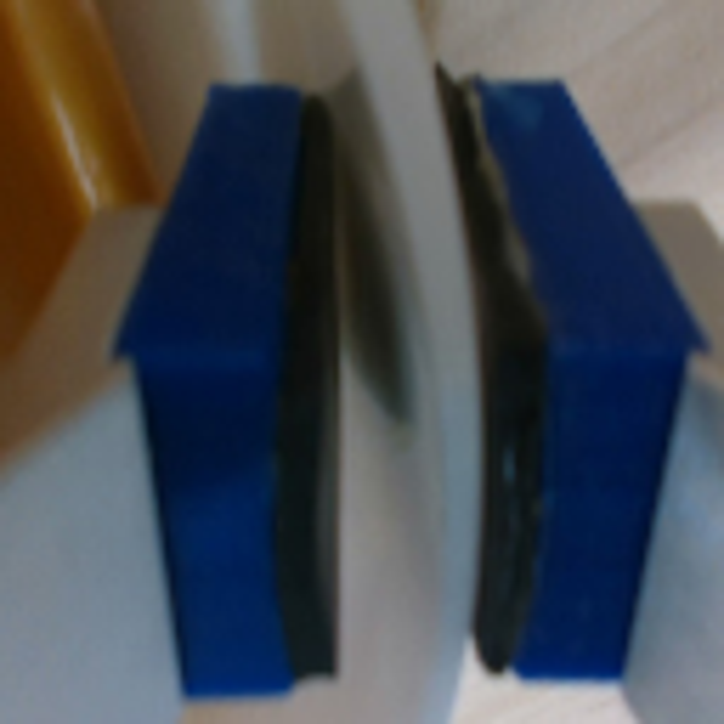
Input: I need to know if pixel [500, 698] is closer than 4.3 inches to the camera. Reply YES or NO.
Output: NO
